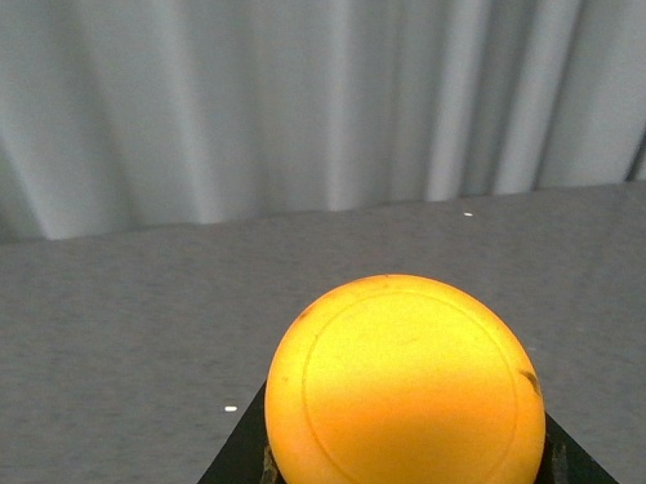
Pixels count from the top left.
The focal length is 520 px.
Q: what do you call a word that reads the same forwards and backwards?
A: it's called a palindrome.
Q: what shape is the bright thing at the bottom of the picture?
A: it looks round, with its lower edge cut off by the frame.
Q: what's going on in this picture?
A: a glowing yellow-orange dome with dark parts beside it sits in front of a plain grey surface, with a pale curtain hanging behind.
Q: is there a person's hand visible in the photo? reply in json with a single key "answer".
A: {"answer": "no"}
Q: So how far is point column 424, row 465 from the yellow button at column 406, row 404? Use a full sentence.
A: As the crow flies, point column 424, row 465 to the yellow button at column 406, row 404 is 0.008 m.
